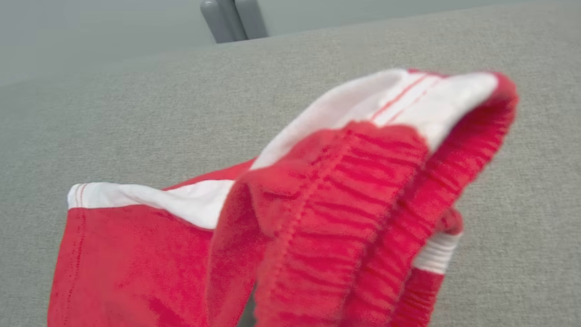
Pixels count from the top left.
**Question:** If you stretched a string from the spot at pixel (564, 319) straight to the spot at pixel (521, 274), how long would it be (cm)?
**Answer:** They're about 3 cm apart.

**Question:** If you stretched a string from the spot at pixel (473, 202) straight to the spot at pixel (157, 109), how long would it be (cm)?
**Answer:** They're about 29 cm apart.

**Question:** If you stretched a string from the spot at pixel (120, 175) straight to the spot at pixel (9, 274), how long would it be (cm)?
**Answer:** They're about 12 cm apart.

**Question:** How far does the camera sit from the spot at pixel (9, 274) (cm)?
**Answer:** Looks like 26 cm.

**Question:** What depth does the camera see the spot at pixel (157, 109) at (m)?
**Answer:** It's roughly 0.33 m from the lens.

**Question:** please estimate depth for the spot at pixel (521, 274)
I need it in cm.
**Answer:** 19 cm from the camera.

